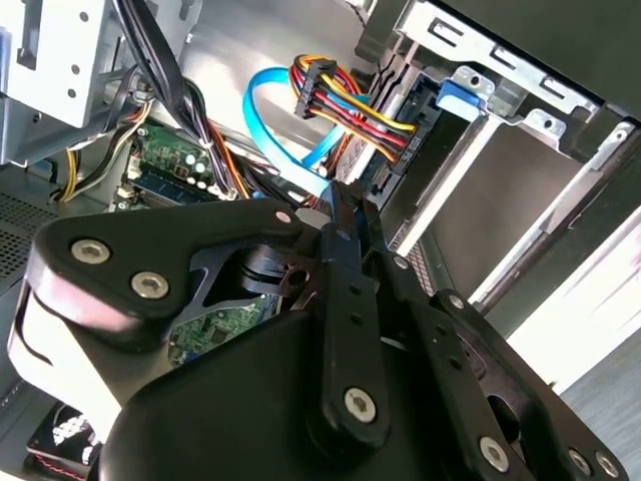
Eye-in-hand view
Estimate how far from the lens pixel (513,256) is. About 177mm
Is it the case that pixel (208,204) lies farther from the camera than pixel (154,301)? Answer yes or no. Yes
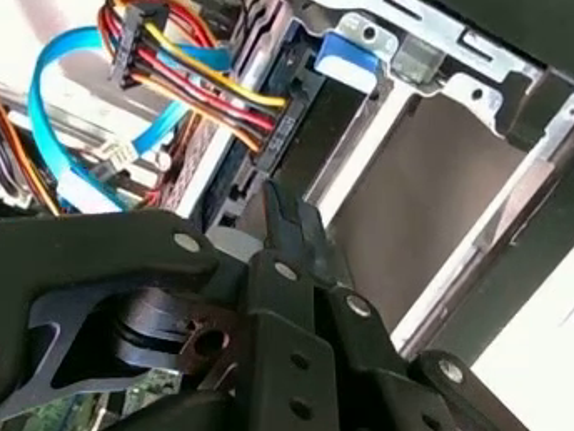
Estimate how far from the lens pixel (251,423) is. About 76mm
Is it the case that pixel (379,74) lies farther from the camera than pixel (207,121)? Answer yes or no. No
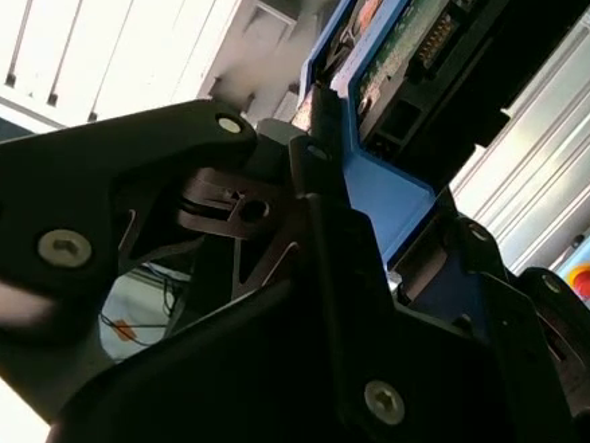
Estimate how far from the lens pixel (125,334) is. About 1670mm
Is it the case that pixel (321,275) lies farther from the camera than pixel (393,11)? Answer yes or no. No
